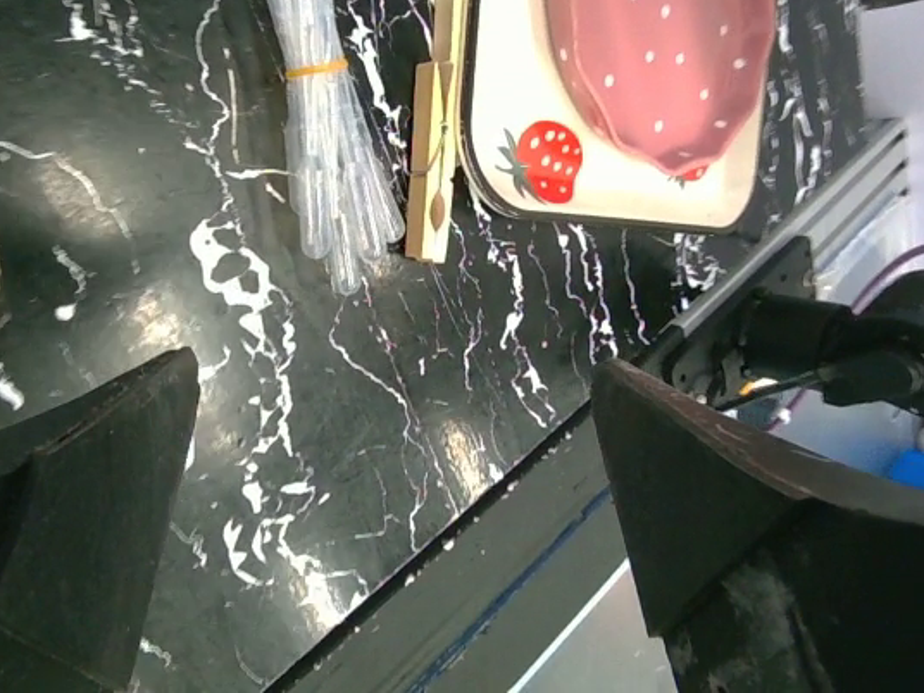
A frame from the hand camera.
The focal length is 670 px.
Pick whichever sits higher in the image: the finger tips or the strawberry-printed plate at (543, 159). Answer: the strawberry-printed plate at (543, 159)
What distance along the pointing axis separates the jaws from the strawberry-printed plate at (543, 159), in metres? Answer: 0.202
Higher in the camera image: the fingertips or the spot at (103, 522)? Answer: the fingertips
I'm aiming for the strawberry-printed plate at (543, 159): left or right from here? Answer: right
